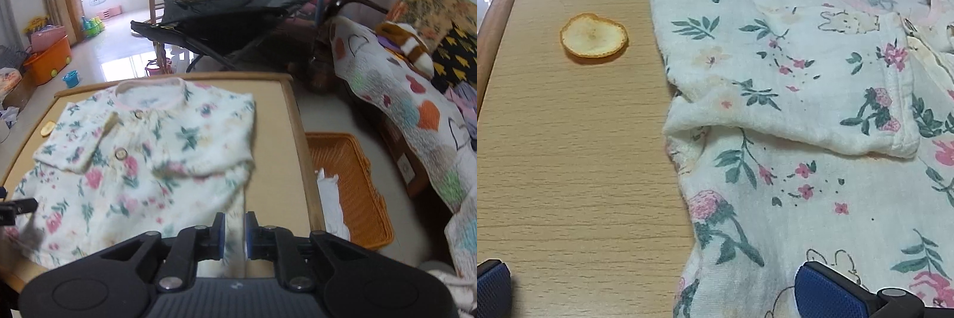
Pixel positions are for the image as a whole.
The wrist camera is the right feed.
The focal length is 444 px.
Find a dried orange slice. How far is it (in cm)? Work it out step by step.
Position in the image: (593, 37)
Opposite edges: (559, 35), (628, 38)
Span in the image = √((628 - 559)² + (38 - 35)²) = 69 px
Actual span ≈ 3.8 cm
Depth = focal length × actual span / span in the image = 444 × 3.8 / 69 = 24.5 cm
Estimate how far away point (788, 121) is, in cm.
17.5
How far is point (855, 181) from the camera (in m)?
0.17
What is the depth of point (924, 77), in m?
0.21
